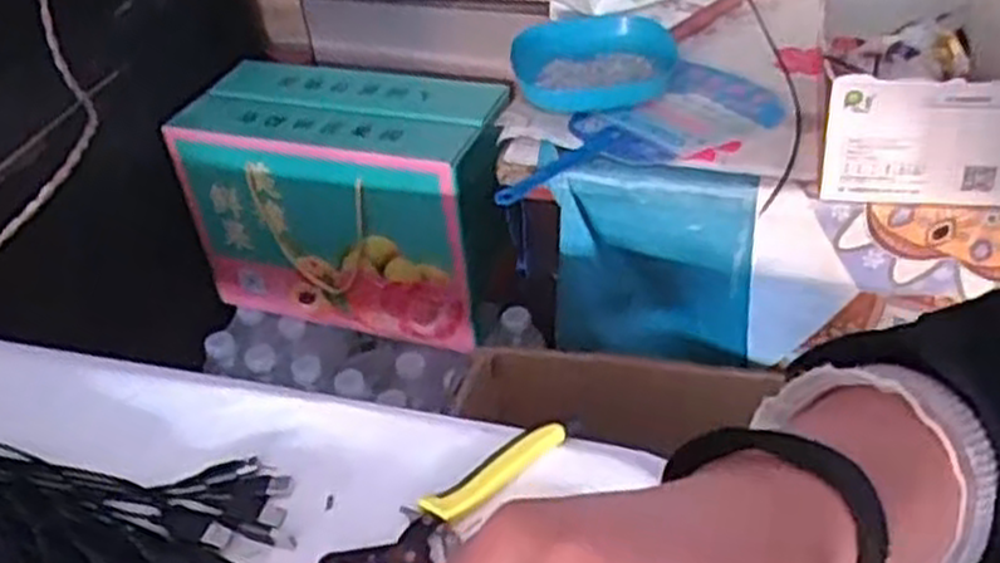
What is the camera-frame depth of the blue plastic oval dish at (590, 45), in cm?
84.4
